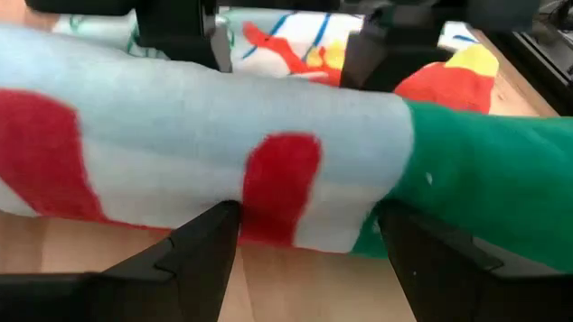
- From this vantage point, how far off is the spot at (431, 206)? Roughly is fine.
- The depth is 10 centimeters.
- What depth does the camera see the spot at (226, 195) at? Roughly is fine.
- Roughly 10 centimeters.
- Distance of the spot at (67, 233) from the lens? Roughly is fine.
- 14 centimeters.
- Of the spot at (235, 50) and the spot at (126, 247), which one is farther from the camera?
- I'd go with the spot at (235, 50).
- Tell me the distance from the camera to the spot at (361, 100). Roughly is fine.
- I'd say 10 centimeters.
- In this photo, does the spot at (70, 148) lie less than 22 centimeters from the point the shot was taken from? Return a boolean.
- true
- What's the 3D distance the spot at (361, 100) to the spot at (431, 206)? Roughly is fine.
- Around 4 centimeters, point to point.
